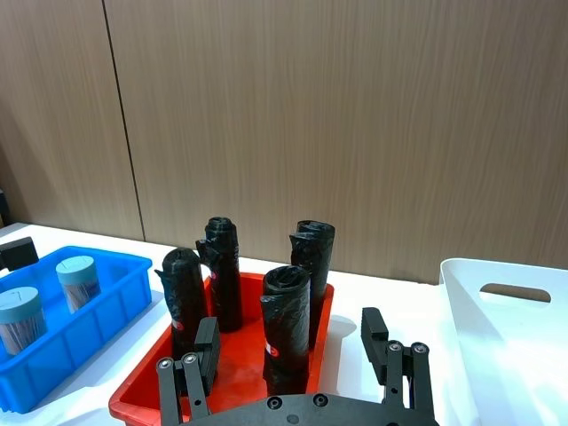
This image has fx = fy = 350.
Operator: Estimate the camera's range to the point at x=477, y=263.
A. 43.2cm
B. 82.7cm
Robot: A. 43.2cm
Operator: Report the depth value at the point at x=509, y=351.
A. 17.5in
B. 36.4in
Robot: A. 17.5in
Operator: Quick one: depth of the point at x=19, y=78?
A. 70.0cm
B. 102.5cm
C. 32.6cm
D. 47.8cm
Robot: A. 70.0cm
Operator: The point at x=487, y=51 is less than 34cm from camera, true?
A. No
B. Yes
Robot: A. No
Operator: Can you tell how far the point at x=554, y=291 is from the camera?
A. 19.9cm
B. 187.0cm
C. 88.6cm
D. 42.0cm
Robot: D. 42.0cm
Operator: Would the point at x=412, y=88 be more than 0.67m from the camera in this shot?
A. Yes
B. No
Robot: B. No
